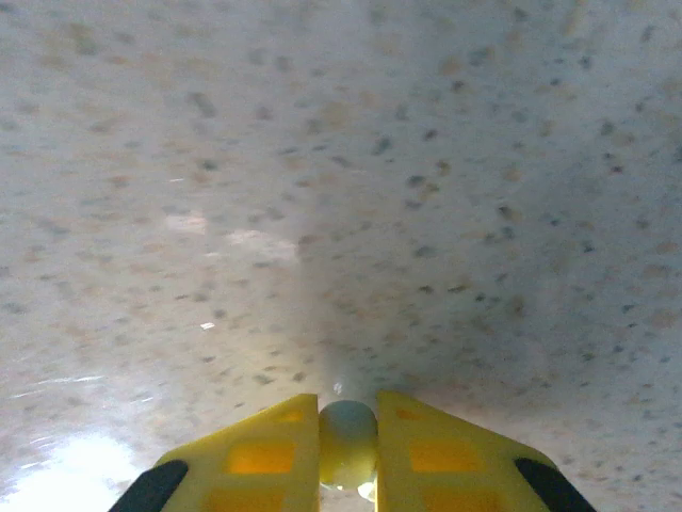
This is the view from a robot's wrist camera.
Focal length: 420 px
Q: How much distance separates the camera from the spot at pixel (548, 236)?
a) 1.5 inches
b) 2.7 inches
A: b)
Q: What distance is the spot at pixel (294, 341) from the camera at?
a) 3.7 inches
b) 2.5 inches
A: a)
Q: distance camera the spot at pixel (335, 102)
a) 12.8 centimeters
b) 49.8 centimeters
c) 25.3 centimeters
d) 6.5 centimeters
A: d)
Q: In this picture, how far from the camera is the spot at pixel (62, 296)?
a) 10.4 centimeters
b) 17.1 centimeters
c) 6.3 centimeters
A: a)
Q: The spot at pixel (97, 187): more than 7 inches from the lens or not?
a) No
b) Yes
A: a)
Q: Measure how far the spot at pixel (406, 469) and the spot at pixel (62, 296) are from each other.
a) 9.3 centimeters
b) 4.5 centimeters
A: a)
